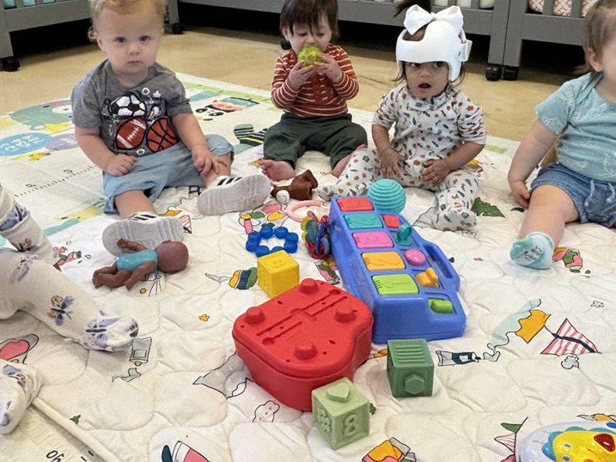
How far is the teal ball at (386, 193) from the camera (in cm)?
131.3
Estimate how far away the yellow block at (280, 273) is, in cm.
111.1
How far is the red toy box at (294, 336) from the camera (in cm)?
90.6
